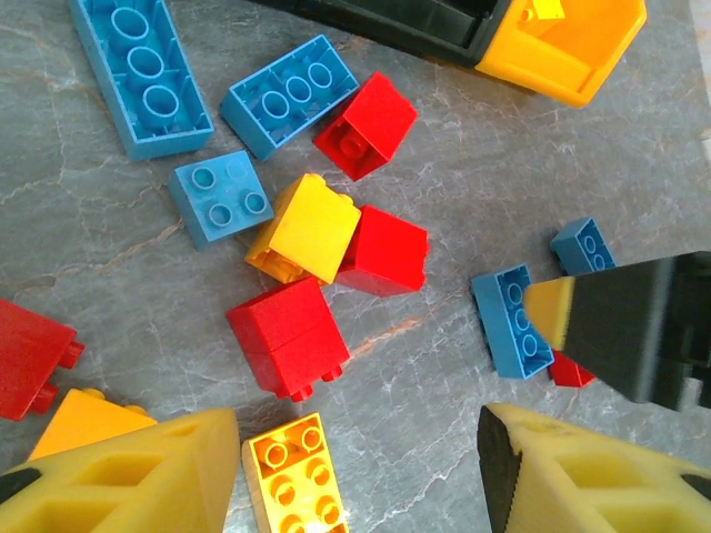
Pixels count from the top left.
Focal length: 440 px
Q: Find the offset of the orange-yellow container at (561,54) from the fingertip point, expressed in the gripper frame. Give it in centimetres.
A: 13.9 cm right, 7.4 cm up and 26.3 cm forward in the hand's frame.
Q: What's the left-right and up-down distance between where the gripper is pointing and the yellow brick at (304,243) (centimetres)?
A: The move is 2.1 cm left and 0.2 cm up.
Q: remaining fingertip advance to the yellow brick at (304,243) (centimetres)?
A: I'd say 9.8 cm.
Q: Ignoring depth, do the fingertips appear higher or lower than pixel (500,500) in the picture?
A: In the picture, the fingertips appear higher than pixel (500,500).
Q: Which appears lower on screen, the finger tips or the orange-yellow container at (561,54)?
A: In the photo, the finger tips appear lower than the orange-yellow container at (561,54).
